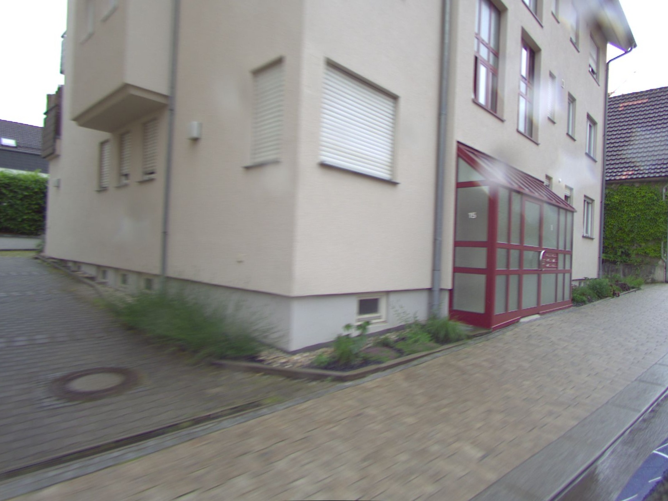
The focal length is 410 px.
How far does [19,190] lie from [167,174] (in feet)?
50.9

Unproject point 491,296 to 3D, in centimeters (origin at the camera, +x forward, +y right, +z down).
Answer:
(643, 244, 68)

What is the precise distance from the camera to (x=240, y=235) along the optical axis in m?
5.47

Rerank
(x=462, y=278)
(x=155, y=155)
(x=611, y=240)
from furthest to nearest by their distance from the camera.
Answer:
(x=611, y=240) → (x=155, y=155) → (x=462, y=278)

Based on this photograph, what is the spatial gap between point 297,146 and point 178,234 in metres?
3.06

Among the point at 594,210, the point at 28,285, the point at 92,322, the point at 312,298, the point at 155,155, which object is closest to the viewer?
the point at 312,298

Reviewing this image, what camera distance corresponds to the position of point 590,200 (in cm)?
1512

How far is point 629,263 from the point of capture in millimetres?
18191

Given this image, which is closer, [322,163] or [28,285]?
[322,163]

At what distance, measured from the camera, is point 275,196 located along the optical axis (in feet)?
16.3

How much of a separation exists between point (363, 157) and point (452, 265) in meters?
2.44

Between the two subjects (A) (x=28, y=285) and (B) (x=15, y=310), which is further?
(A) (x=28, y=285)

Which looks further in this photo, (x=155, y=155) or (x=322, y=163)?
(x=155, y=155)

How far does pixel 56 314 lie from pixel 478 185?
22.4ft

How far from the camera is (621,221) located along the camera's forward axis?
18.7m

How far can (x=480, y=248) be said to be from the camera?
6.63m

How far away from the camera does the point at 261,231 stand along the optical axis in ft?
16.9

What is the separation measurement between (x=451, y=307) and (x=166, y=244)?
488 centimetres

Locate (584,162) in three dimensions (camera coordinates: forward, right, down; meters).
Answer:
(13.64, 8.26, -2.79)

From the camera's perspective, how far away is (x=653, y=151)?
749 inches

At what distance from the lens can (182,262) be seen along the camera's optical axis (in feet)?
21.6

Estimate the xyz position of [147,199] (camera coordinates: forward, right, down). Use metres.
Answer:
(7.61, -3.43, -0.91)

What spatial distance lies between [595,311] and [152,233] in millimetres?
8868
